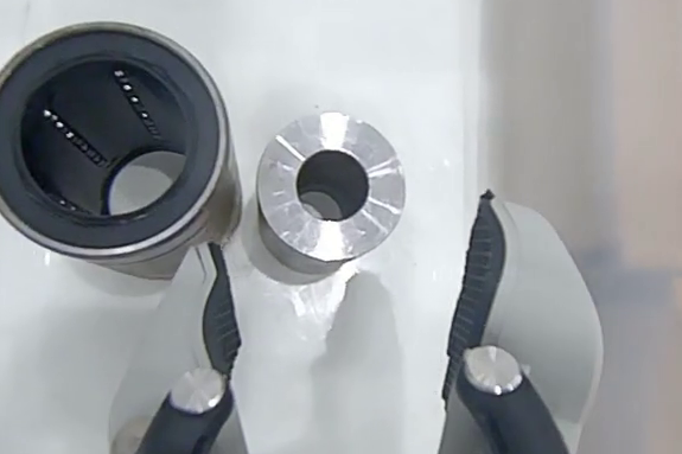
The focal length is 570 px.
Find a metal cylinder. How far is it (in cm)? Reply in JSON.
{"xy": [103, 145], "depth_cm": 16.0}
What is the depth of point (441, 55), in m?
0.209
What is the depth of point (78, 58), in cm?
12.1
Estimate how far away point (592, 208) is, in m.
0.147
